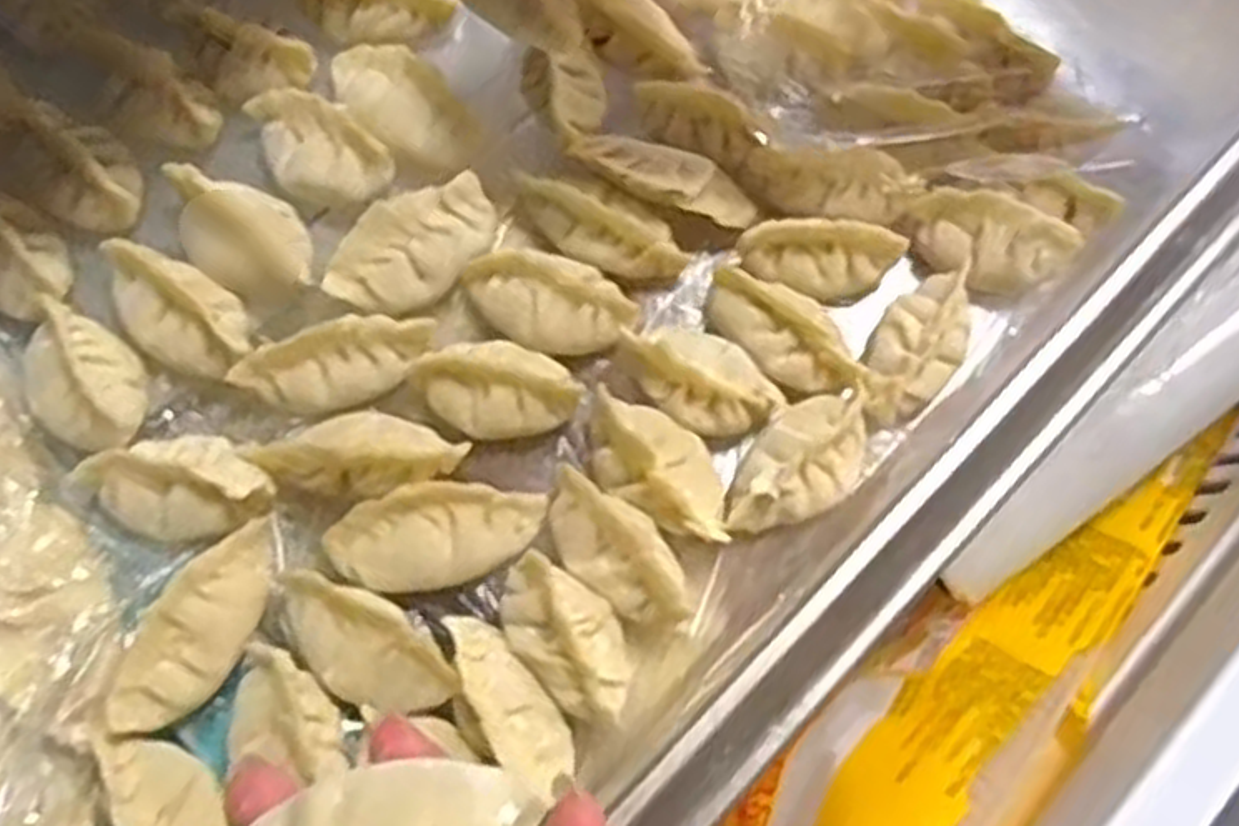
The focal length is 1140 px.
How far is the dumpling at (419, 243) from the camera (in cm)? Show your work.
Edges: (476, 174), (356, 308)
Physical span: about 5.9 cm
Apparent span = sqrt((476 - 356)^2 + (308 - 174)^2) = 180 px
Distance = focal length * physical span / apparent span = 1140 * 5.9 / 180 = 37.4 cm
